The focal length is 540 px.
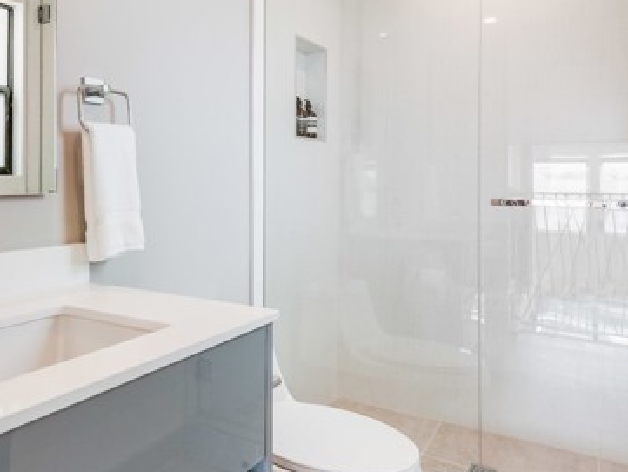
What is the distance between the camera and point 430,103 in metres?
2.36

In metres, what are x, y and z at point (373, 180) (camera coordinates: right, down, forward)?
(0.26, -0.26, 2.49)

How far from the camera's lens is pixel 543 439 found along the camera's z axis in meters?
2.29

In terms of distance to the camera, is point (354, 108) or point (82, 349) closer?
point (82, 349)

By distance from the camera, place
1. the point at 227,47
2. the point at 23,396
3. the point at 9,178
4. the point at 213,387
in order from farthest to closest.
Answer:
1. the point at 227,47
2. the point at 9,178
3. the point at 213,387
4. the point at 23,396

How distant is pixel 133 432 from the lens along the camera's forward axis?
0.80 metres

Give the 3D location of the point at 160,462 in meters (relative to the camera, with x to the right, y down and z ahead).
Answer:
(-0.24, 0.35, 0.85)

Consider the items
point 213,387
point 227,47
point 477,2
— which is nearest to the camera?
point 213,387

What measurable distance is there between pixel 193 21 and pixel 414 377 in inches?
67.8

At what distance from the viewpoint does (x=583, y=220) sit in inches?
85.5

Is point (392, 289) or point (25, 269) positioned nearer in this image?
point (25, 269)

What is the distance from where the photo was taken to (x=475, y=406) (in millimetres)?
2357

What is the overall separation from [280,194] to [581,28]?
1322 mm

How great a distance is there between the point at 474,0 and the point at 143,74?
57.3 inches

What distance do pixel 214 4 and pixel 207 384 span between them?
4.56 ft

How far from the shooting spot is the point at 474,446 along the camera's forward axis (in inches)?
88.2

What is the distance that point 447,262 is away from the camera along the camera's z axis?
237 centimetres

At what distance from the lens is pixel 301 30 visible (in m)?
2.32

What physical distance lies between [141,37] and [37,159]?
505mm

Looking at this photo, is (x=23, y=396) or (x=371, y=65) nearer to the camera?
(x=23, y=396)

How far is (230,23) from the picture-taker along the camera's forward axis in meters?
1.92

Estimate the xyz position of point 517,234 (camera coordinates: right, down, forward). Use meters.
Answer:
(0.81, -0.01, 2.27)

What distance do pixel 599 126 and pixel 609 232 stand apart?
404 millimetres
